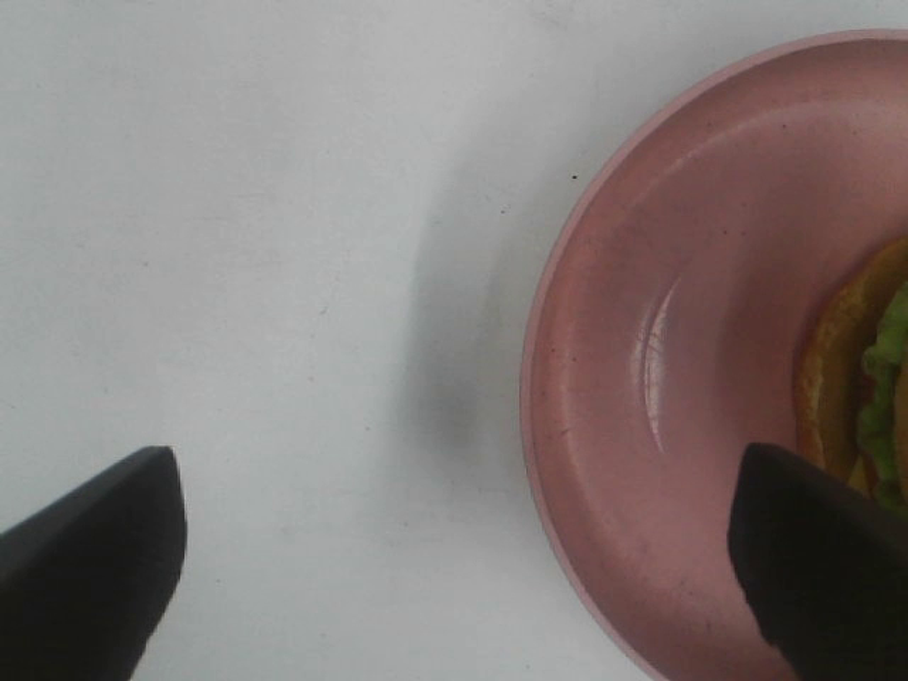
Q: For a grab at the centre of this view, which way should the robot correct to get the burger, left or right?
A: right
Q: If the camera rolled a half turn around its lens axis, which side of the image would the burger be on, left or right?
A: left
